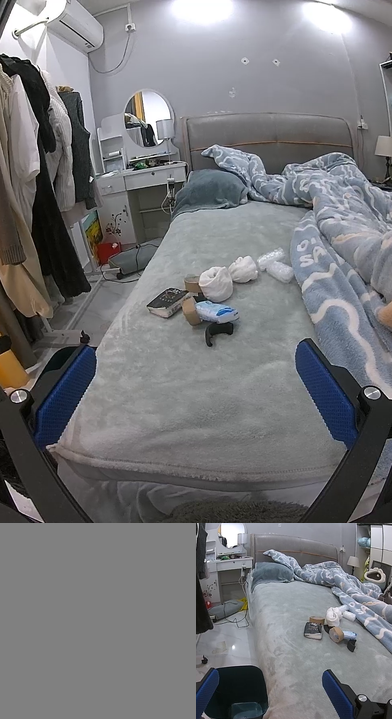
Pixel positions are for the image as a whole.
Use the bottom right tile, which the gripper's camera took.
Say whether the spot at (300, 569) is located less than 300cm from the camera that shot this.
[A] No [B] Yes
B
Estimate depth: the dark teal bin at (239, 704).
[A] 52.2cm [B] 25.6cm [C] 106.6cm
A
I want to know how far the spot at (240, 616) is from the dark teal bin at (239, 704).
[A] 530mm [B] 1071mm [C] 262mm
B
